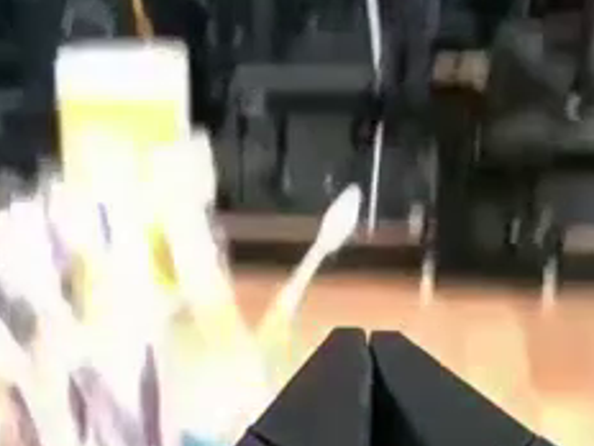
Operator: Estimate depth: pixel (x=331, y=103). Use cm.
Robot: About 119.2 centimeters
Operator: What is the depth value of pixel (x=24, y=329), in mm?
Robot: About 317 millimeters
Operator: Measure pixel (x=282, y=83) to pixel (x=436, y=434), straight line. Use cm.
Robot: About 115.6 centimeters
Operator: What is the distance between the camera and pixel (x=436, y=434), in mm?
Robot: About 75 millimeters
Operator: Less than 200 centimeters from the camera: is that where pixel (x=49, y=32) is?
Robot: Nope
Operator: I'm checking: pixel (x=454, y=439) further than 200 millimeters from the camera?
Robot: Nope
